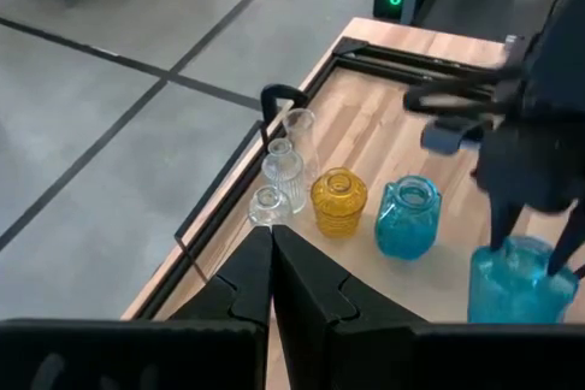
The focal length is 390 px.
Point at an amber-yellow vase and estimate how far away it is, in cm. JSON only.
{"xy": [338, 190], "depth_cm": 48.8}
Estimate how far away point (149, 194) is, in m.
1.831
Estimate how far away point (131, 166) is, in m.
1.960
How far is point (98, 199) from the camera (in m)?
1.861
